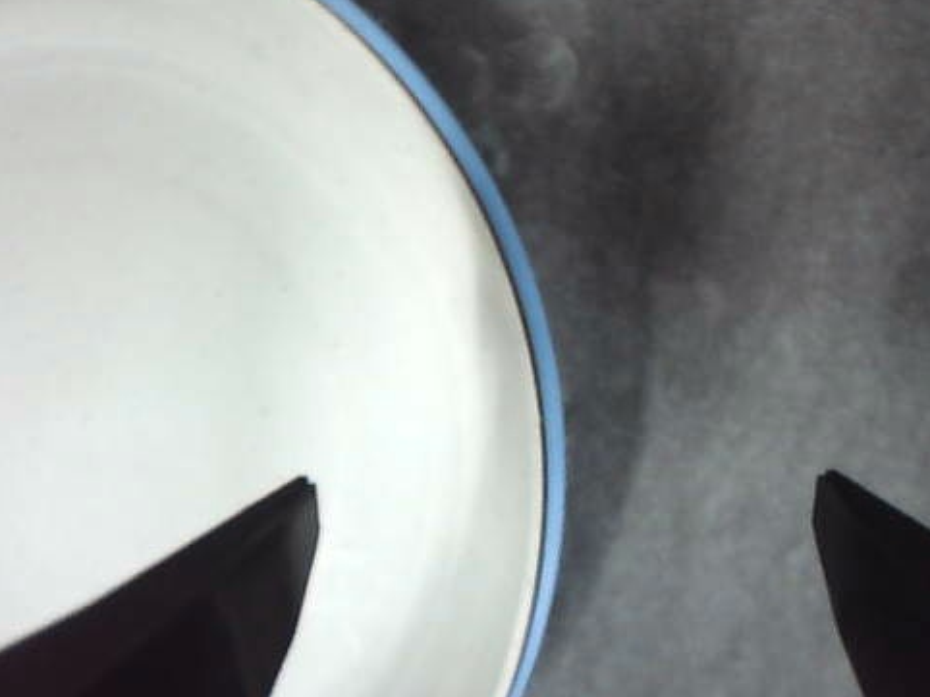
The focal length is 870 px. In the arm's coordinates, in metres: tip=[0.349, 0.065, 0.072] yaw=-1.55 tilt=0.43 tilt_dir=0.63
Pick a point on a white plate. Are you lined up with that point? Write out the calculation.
White plate: at (186, 278)
Where the gripper would land: (628, 445)
Gap right in the image ≈ -0.086 m
Gap up in the image ≈ 0.031 m
Image right, in the arm's axes = (cos(yaw), sin(yaw)) = (cos(-1.55), sin(-1.55)) = (0.021, -1.000)
Image up, in the arm's axes = (-sin(yaw), cos(yaw)) = (1.000, 0.021)
Move = gap right · image right + gap up · image up = -0.086 · (0.021, -1.000) + 0.031 · (1.000, 0.021) = (0.029, 0.087) m
New position = tip + move = (0.349, 0.065) + (0.029, 0.087) = (0.378, 0.152) m
Length of the move = √(0.029² + 0.087²) = 0.092 m
Lined up (within 0.02 m)? 0.092 ≥ 0.02, so no
